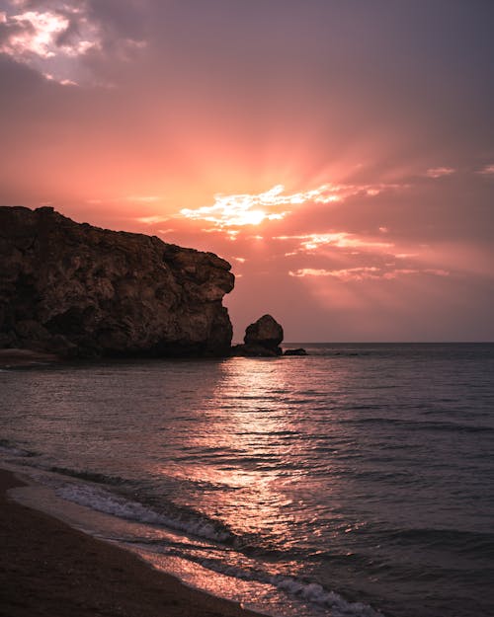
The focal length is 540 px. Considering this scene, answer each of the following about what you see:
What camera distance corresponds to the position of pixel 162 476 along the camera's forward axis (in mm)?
13266

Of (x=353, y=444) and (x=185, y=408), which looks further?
(x=185, y=408)

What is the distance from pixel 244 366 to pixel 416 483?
67038mm

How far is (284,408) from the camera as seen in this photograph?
29750 mm

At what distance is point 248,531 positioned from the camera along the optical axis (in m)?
9.45

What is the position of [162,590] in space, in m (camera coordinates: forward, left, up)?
(6.27, 0.97, -3.26)

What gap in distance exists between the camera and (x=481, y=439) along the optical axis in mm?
18844

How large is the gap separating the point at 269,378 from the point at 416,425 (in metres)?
34.7

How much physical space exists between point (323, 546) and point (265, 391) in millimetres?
32664

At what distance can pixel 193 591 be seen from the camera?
652cm

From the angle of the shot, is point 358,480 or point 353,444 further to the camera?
point 353,444

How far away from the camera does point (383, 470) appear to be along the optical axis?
14.1 meters

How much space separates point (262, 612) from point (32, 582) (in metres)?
2.58

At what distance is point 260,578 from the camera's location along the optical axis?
24.3ft

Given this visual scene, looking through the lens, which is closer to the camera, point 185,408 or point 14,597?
point 14,597

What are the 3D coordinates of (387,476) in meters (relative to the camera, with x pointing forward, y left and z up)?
(13.54, -3.51, -4.19)

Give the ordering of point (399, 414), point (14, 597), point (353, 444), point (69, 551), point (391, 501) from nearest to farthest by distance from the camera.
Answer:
point (14, 597) → point (69, 551) → point (391, 501) → point (353, 444) → point (399, 414)

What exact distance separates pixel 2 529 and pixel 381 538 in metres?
5.98

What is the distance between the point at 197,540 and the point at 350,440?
34.9ft

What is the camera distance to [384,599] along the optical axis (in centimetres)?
691

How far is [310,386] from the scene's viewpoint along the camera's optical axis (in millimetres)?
45938

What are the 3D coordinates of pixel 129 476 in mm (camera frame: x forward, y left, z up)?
(13242, 2855, -4095)

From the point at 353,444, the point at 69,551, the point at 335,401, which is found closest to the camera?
the point at 69,551
